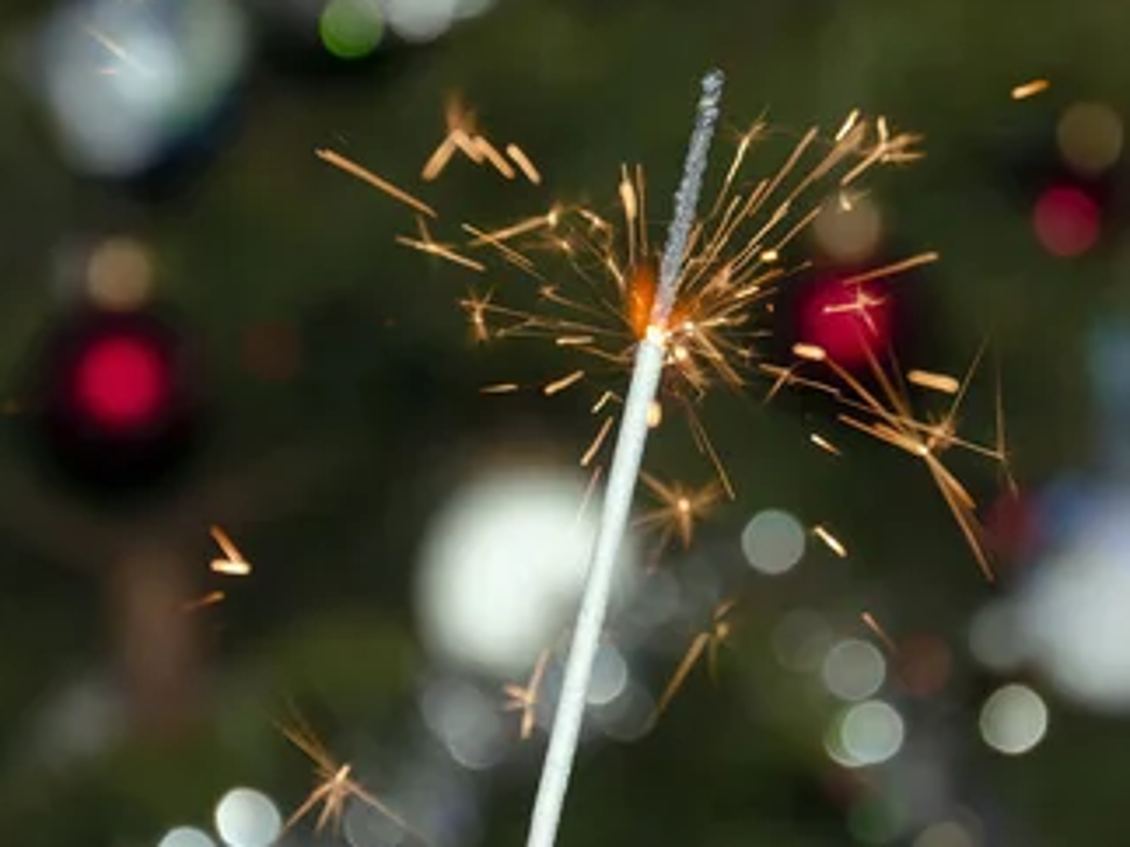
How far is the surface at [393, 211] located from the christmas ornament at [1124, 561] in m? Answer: 0.29
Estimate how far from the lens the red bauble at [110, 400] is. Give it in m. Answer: 1.33
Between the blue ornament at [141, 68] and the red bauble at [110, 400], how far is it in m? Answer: 0.10
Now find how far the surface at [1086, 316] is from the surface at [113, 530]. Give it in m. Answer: 0.33
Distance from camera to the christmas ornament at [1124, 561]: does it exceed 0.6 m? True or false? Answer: true
